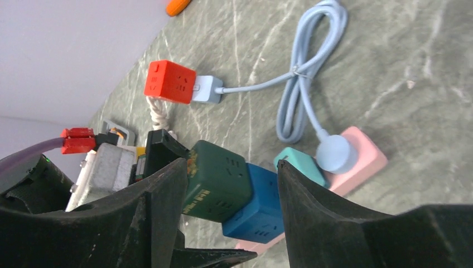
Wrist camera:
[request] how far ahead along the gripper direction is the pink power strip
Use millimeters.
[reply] 31 millimeters
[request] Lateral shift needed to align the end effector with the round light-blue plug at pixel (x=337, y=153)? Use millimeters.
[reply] right: 95 millimeters
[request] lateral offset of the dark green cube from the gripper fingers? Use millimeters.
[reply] left: 13 millimeters
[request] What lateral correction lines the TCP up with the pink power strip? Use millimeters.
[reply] right: 105 millimeters
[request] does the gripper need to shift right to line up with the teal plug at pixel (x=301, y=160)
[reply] yes
